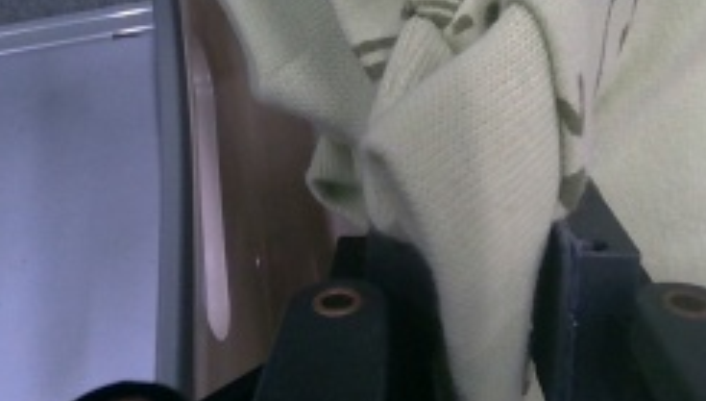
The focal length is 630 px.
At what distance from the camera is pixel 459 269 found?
0.243 feet

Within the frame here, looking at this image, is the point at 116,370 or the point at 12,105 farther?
the point at 12,105

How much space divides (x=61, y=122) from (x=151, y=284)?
7.8 cm

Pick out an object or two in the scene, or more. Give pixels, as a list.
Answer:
- cloth (672, 38)

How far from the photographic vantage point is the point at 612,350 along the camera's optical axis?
74mm

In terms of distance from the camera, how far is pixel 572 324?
0.07 metres

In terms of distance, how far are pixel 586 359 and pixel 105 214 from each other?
196 mm

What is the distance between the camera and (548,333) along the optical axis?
78mm

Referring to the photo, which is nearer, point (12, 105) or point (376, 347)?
point (376, 347)

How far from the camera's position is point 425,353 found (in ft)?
0.27

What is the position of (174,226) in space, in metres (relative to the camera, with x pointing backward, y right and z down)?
(-0.135, -0.037, 0.005)

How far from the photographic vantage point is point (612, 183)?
0.12m

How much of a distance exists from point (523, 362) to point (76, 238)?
0.623 ft

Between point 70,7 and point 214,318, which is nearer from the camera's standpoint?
point 214,318

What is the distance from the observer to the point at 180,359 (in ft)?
0.41

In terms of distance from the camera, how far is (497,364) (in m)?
0.08

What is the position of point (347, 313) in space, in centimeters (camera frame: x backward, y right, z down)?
(-7.2, 0.0, 1.3)

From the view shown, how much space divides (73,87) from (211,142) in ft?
0.35
